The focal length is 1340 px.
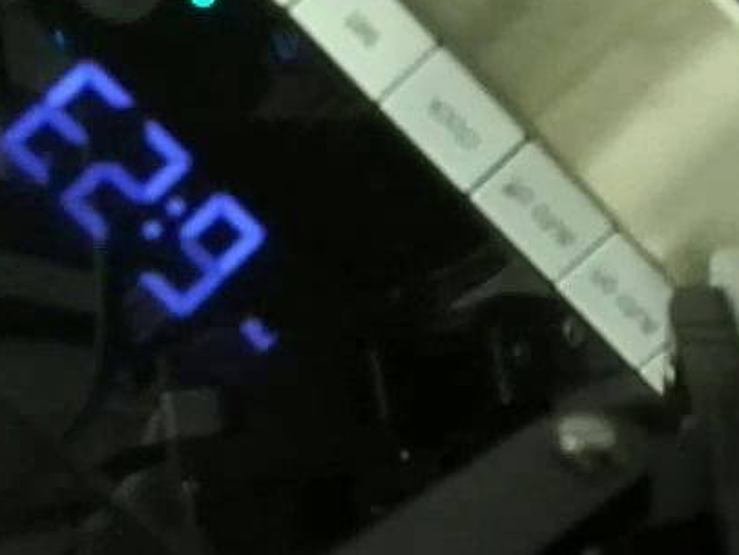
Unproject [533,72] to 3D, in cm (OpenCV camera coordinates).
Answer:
(2.1, -2.7, 17.2)

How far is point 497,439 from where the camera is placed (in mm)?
177

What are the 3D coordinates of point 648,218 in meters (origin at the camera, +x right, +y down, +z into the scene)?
(0.037, -0.008, 0.175)

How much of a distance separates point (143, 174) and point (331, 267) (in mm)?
26

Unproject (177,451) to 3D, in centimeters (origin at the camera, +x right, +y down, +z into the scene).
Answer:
(-2.3, 2.2, 17.3)

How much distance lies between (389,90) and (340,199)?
1.5cm

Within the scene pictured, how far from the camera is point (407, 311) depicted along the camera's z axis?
17.4 cm

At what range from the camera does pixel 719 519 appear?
0.110m

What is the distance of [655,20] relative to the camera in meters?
0.174

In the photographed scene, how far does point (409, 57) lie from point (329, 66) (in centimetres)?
1.0

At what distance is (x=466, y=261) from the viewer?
17.4 cm

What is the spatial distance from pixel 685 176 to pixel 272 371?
60mm

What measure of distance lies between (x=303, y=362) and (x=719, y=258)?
5.5 cm

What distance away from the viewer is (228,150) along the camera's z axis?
0.558ft

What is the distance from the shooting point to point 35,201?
0.553 ft

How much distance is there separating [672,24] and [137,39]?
0.226 feet

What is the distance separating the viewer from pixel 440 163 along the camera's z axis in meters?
0.170

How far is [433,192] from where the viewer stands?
6.79 inches
